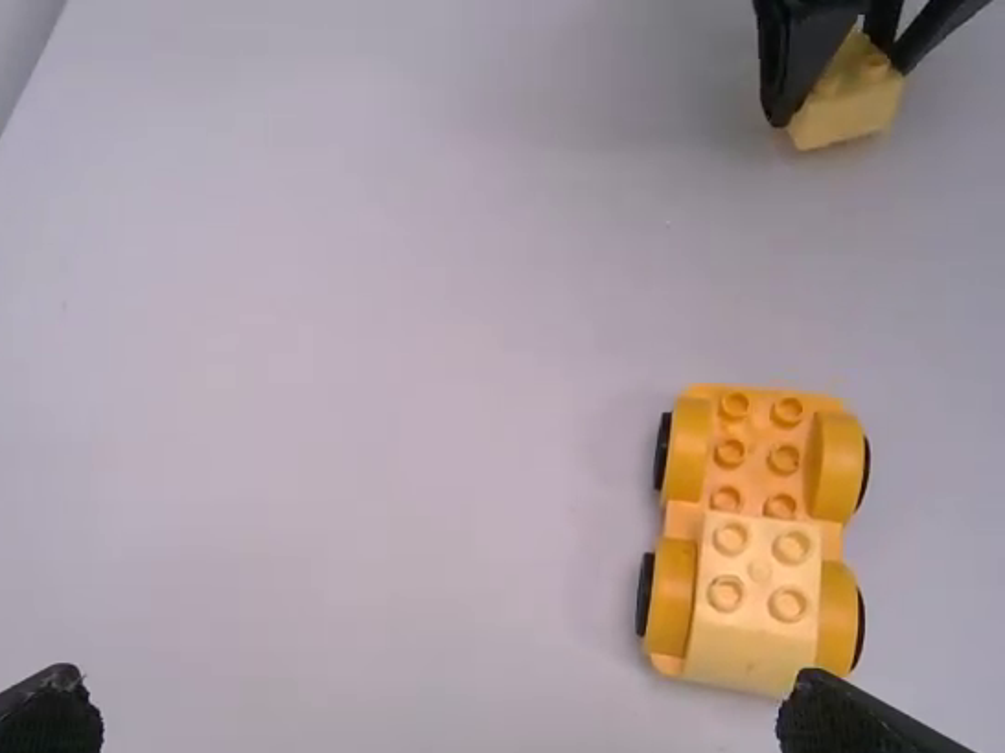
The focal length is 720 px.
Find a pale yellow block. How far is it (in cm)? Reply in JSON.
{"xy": [757, 584], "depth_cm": 19.8}
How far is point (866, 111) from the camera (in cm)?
25.6
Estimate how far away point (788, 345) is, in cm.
25.6
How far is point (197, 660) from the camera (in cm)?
26.9
